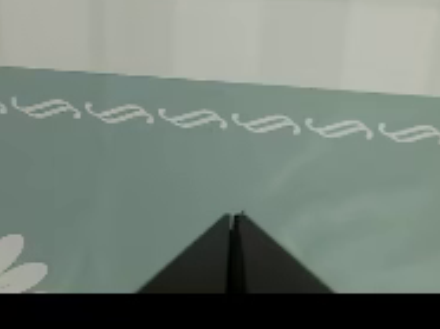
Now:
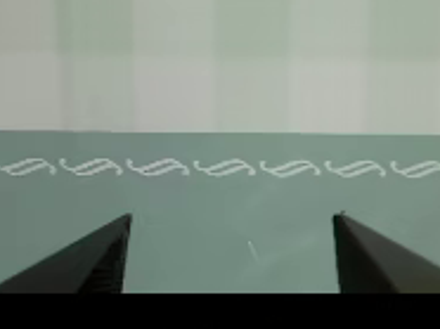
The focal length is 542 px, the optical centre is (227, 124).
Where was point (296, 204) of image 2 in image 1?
[342, 169]
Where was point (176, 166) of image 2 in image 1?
[213, 119]
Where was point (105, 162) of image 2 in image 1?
[135, 109]
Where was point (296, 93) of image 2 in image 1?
[355, 45]
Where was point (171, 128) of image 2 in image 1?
[210, 77]
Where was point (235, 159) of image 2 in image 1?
[278, 115]
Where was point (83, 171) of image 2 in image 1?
[110, 118]
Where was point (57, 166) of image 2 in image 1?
[83, 111]
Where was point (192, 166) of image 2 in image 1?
[231, 120]
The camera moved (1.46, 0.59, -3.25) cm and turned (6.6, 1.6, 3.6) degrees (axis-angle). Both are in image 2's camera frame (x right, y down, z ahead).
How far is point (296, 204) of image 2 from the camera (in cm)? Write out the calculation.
In image 1: (342, 169)
Lens distortion: small
Corrected for the turn = (342, 169) rotated by (-6.6, -1.6, -3.6) degrees = (333, 225)
Parallax in x = 333 - 296 = 37 px
Pixels from centre = 333 - 227 = 106 px
Depth = (focal length * move right - pixels from centre * move ahead) / parallax = (542 * 1.46 - 106 * (-3.25)) / 37 = (791.32 - (-344.5)) / 37 = 1135.82 / 37 = 30.7 cm
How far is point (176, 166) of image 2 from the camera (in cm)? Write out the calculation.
In image 1: (213, 119)
Lens distortion: small
Corrected for the turn = (213, 119) rotated by (-6.6, -1.6, -3.6) degrees = (199, 183)
Parallax in x = 199 - 176 = 23 px
Pixels from centre = 199 - 227 = -28 px
Depth = (focal length * move right - pixels from centre * move ahead) / parallax = (542 * 1.46 - (-28) * (-3.25)) / 23 = (791.32 - 91) / 23 = 700.32 / 23 = 30.4 cm
